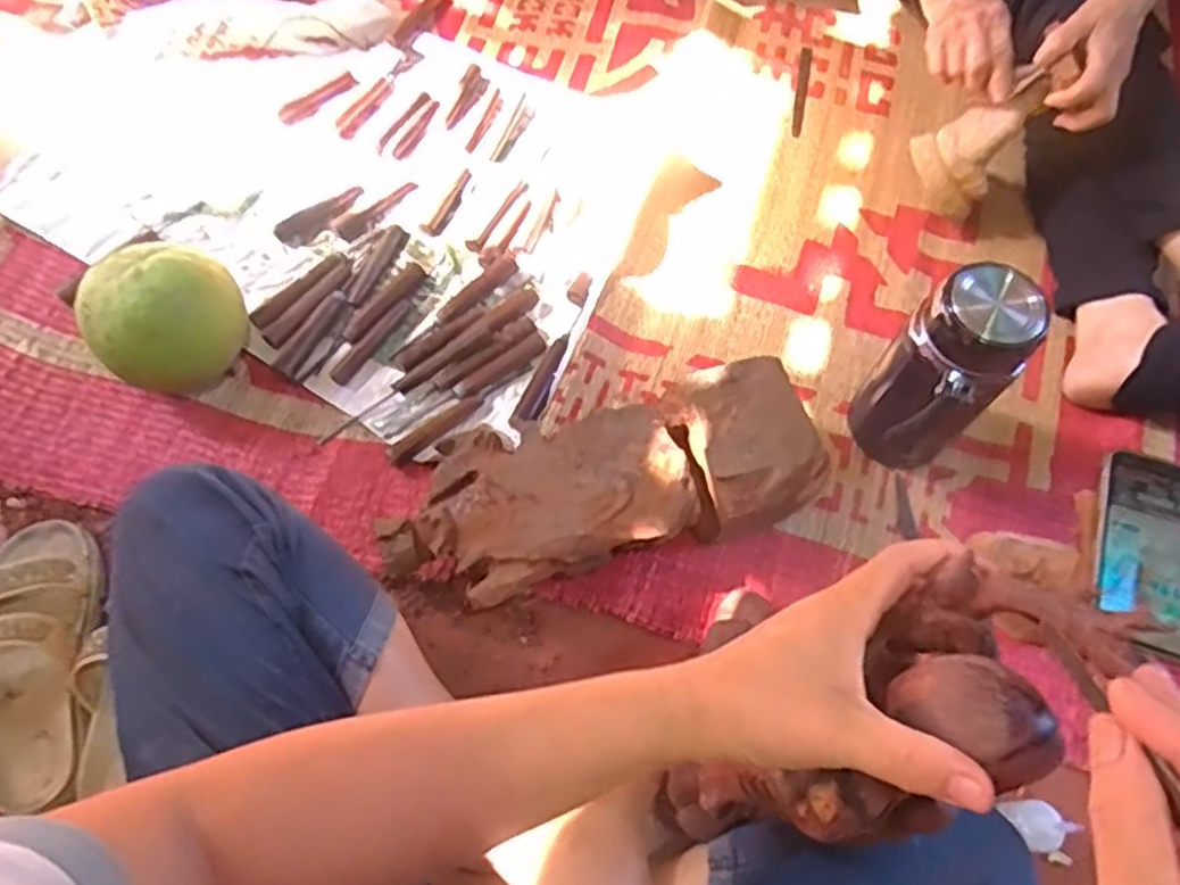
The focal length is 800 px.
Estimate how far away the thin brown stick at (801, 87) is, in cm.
101.3
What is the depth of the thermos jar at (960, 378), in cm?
69.6
